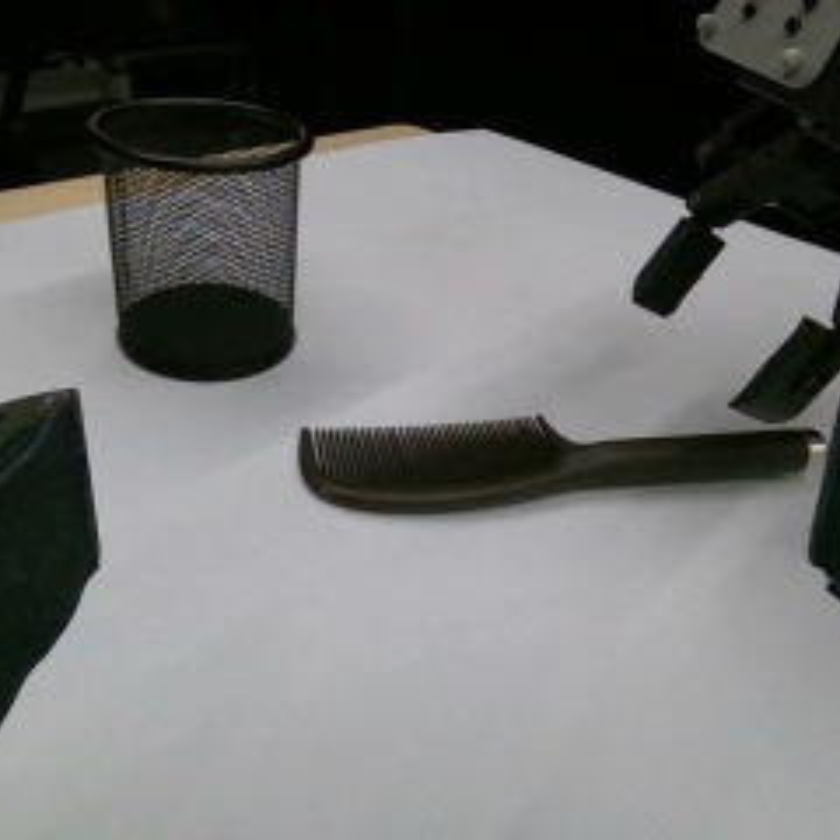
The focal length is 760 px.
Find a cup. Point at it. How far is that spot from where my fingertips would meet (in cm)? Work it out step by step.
Where the fingertips would meet: at (472, 433), depth: about 11.2 cm
Cup: at (197, 232), depth: about 29.6 cm
Ahead = object depth - fingertip depth = 29.6 - 11.2 = 18.4 cm
Right of the fingertips: about -9.1 cm
Down from the fingertips: about -7.5 cm
Total distance = sqrt(ahead^2 + right^2 + down^2) = sqrt(18.4^2 + (-9.1)^2 + (-7.5)^2) = 21.9 cm
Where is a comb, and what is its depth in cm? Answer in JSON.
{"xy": [540, 463], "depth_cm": 30.4}
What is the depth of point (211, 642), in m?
0.228
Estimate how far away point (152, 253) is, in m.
0.303
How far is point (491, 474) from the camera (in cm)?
29.7
